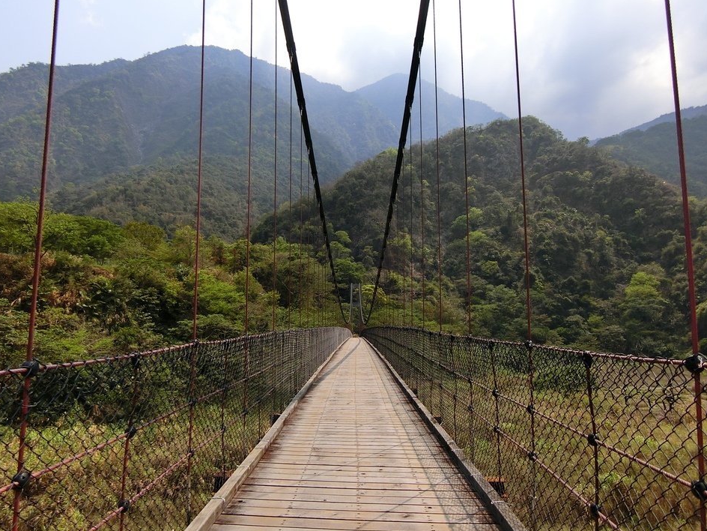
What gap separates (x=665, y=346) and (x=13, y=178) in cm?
4485

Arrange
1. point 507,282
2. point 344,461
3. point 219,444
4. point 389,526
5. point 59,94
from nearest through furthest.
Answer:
point 389,526 → point 344,461 → point 219,444 → point 507,282 → point 59,94

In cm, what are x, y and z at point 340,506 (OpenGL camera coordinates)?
(-7, -121, -215)

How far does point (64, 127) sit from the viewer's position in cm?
5715

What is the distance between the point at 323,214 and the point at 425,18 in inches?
357

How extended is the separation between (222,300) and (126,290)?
2792 mm

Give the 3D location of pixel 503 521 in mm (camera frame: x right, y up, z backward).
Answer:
(663, -1130, -1889)

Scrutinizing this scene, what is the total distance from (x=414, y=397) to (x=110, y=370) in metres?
3.78

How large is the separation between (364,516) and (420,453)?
102 cm

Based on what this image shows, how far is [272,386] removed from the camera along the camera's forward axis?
13.1ft

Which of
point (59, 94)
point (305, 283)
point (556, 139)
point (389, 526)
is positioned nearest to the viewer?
point (389, 526)

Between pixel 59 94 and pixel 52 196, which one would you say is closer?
pixel 52 196

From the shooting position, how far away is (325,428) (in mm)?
3756

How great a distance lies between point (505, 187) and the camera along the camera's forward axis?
152 feet

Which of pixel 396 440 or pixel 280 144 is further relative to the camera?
pixel 280 144

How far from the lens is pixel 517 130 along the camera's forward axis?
53259mm

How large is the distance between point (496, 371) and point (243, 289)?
45.4ft

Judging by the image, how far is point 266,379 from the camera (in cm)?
371

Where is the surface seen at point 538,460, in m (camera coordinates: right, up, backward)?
(0.84, -0.88, -1.94)

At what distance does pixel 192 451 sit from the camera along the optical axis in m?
2.14

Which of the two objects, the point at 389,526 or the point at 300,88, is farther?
the point at 300,88

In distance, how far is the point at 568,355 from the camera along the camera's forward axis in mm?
1669

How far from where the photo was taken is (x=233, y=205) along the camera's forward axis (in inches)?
1633
